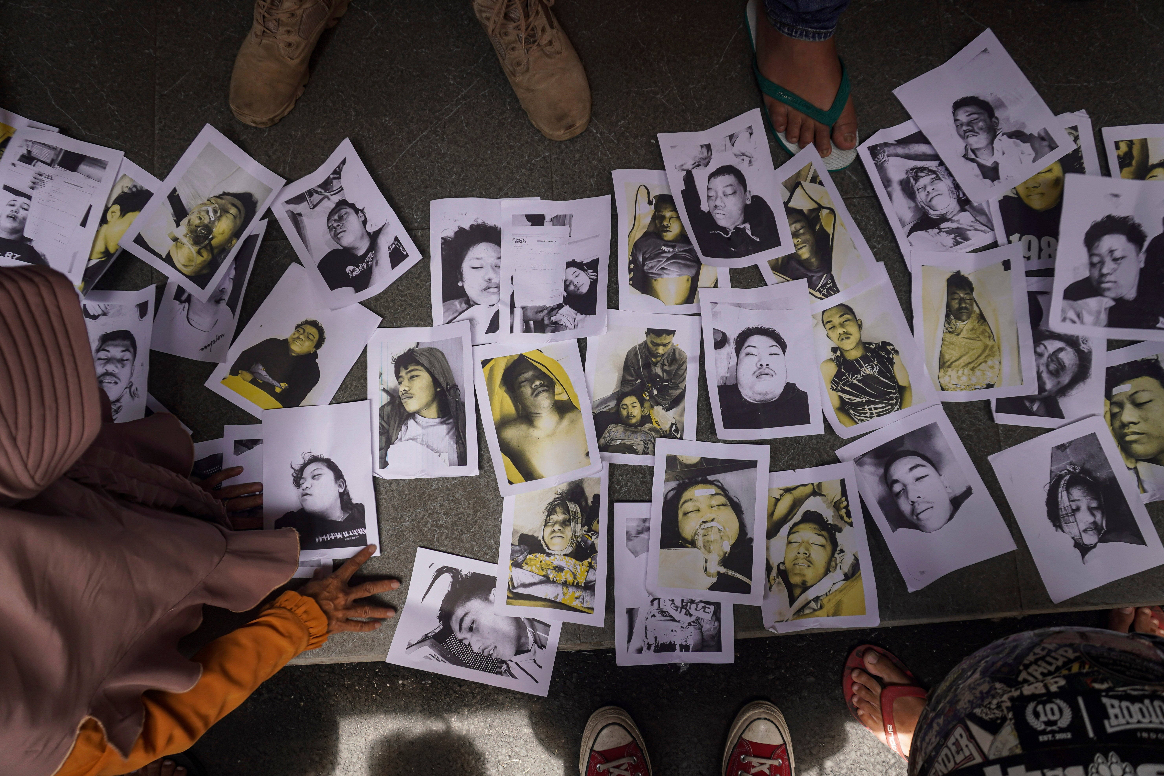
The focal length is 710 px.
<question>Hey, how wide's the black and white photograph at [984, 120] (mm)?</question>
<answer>around 171 millimeters</answer>
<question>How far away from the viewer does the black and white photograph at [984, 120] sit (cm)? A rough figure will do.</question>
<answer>around 104 centimeters</answer>
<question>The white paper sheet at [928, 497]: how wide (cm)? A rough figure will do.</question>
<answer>around 16 centimeters</answer>
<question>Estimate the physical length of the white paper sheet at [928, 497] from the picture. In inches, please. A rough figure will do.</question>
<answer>around 9 inches</answer>
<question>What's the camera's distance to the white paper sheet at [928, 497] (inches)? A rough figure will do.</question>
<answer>around 40 inches</answer>
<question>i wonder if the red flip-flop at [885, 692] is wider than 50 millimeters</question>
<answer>yes</answer>
